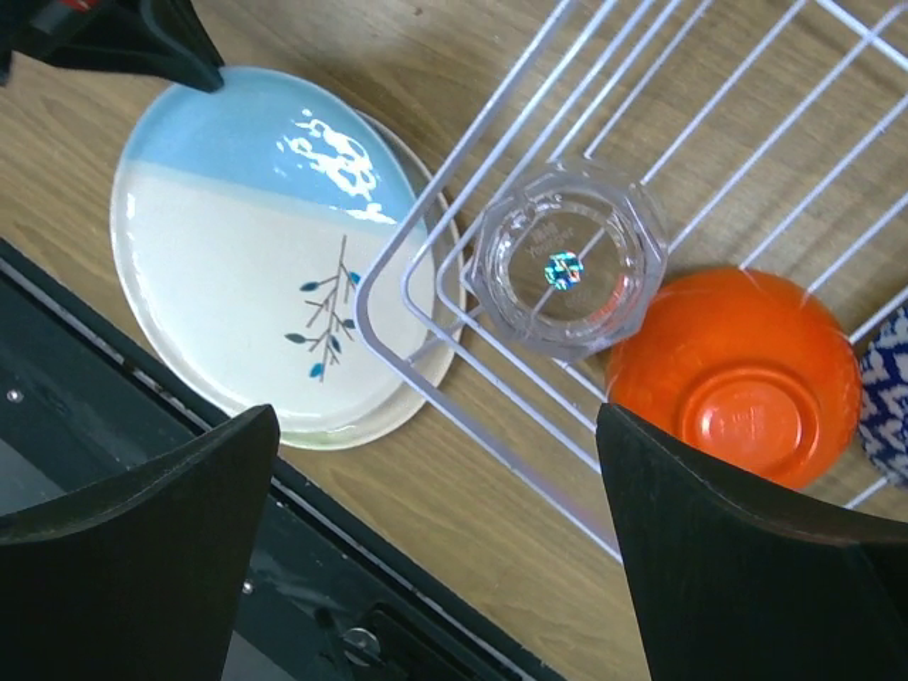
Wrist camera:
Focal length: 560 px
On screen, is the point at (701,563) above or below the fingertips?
Below
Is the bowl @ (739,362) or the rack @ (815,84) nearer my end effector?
The bowl
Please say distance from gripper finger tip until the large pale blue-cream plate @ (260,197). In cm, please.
24 centimeters
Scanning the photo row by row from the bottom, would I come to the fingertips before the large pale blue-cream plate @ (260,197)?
Yes
